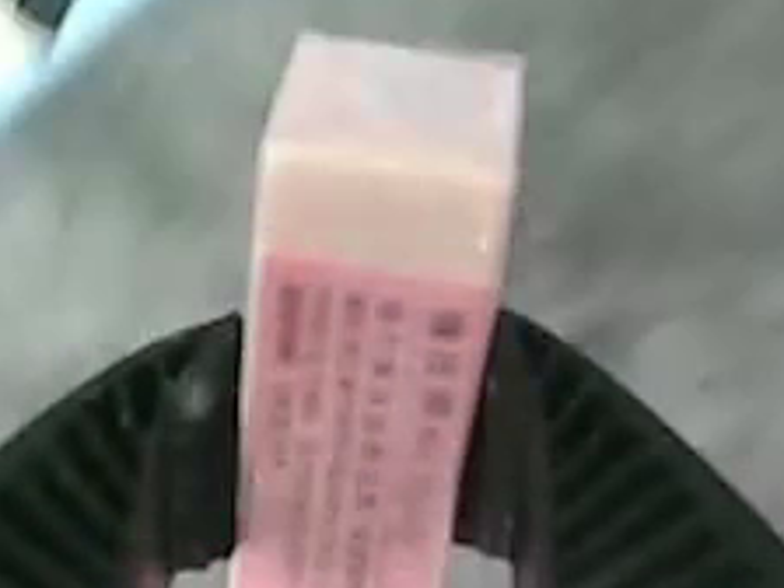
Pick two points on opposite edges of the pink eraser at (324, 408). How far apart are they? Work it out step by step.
True span ≈ 1.7 cm
Edge pixels: (241, 399), (470, 425)
Apparent span = sqrt((470 - 241)^2 + (425 - 399)^2) = 230 px
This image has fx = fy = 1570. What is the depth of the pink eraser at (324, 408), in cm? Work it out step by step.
Depth = focal length * true span / apparent span = 1570 * 1.7 / 230 = 11.6 cm
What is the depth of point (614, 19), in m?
0.148
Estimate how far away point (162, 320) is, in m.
0.160
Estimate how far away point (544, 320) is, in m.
0.160
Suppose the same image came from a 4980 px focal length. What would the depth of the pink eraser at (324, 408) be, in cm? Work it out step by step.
Depth = focal length * true span / apparent span = 4980 * 1.7 / 230 = 36.8 cm
